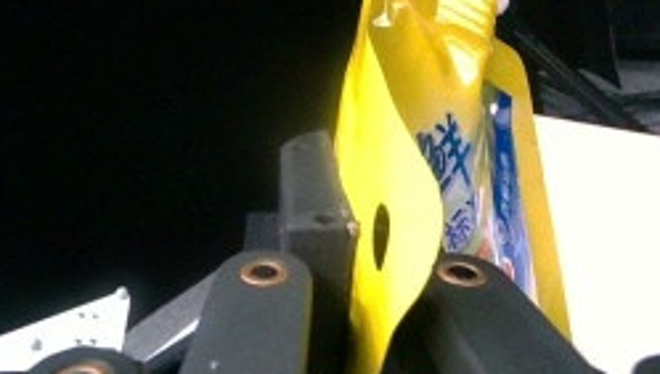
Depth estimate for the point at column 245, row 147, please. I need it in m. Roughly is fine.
About 1.21 metres.
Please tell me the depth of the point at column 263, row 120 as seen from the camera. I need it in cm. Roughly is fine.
Around 121 centimetres.
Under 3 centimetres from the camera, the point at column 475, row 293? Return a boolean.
False
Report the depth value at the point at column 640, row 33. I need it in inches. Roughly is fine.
Roughly 65 inches from the viewpoint.
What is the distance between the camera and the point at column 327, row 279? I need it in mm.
The point at column 327, row 279 sits about 83 millimetres away.
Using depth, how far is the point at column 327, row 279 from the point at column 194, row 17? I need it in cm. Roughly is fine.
The distance is about 108 centimetres.
